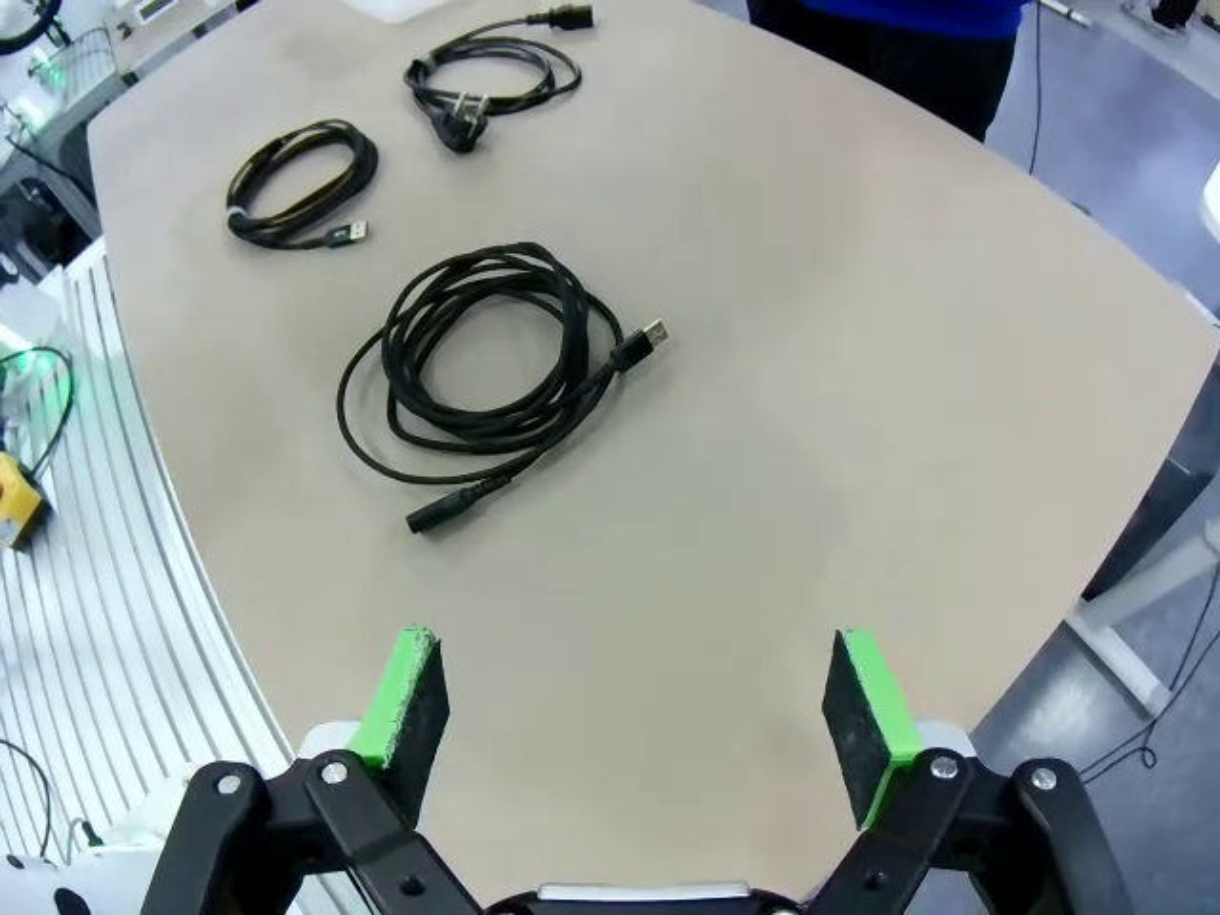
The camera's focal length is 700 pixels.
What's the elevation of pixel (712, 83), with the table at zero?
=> It's 0mm up.
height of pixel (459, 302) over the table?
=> It's 15mm up.
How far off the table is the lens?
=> The camera is at 313mm.
